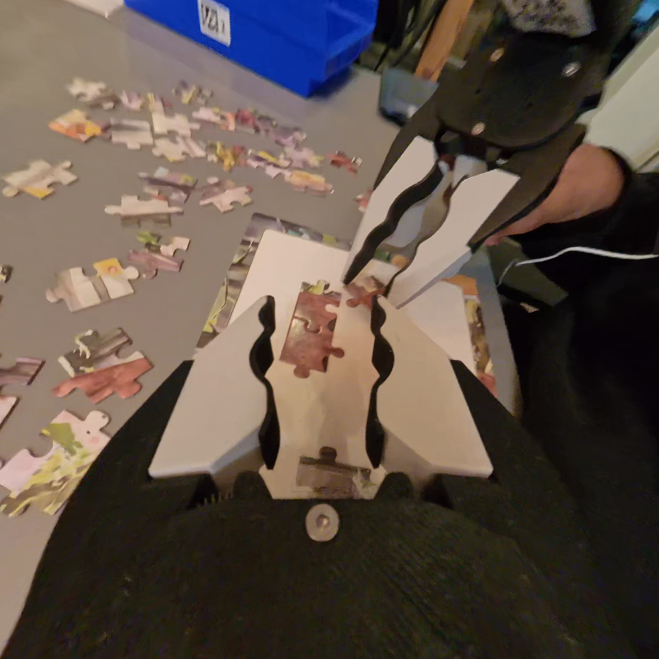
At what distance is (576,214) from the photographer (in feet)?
0.65

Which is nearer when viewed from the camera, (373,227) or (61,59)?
(373,227)

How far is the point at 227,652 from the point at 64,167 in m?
0.31

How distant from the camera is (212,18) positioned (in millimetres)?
338

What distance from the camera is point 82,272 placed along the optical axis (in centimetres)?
17.8

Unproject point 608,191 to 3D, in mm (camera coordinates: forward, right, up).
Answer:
(192, 187, 93)

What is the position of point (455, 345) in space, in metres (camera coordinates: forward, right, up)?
(0.231, 0.102, -0.012)

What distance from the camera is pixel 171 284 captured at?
19.1 centimetres

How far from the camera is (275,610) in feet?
0.13

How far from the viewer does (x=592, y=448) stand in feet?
0.56

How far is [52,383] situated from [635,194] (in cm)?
38.5

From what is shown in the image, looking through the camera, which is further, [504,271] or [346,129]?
[346,129]

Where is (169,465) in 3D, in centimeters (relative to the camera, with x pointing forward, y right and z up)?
(6.3, -3.5, -3.0)

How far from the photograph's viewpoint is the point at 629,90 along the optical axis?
187.2 centimetres

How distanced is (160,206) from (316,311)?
0.15m

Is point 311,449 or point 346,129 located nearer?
point 311,449

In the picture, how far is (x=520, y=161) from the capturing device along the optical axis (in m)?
0.15

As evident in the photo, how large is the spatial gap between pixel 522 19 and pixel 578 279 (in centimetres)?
21.0

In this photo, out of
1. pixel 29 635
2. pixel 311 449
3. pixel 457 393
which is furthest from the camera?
pixel 311 449

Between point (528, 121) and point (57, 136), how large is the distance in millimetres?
334

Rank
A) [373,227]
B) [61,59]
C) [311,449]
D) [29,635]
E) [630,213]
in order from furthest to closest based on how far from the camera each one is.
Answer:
1. [61,59]
2. [630,213]
3. [373,227]
4. [311,449]
5. [29,635]

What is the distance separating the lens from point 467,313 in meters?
0.25

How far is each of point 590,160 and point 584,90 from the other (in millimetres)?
64
